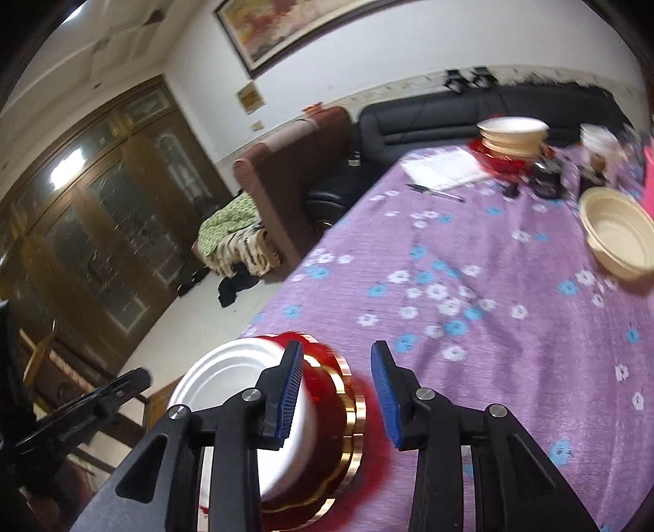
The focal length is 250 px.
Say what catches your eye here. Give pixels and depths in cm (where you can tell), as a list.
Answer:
- red plate (499, 163): 35.2 cm
- pen (436, 193): 42.0 cm
- beige bowl (617, 237)

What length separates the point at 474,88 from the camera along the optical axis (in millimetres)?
944

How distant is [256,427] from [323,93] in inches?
84.20

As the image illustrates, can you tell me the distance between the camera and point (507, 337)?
7.56 inches

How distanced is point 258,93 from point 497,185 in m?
2.353

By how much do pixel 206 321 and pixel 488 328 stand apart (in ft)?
6.965

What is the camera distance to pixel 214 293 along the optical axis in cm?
221.2

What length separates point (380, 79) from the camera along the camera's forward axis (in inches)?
50.92

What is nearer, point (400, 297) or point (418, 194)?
point (400, 297)

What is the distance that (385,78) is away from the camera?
4.170ft

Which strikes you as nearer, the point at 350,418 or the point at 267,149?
the point at 350,418

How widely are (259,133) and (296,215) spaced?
4.858 ft

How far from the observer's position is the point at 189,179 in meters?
2.599

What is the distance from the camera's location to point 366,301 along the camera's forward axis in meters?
0.304

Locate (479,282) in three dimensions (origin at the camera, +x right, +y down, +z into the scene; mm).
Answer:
(165, 2, 251)

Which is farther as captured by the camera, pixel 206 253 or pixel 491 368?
pixel 206 253

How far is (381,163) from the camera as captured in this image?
4.681ft

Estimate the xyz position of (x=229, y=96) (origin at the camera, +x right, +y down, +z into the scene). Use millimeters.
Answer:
(-1082, -1932, 1938)
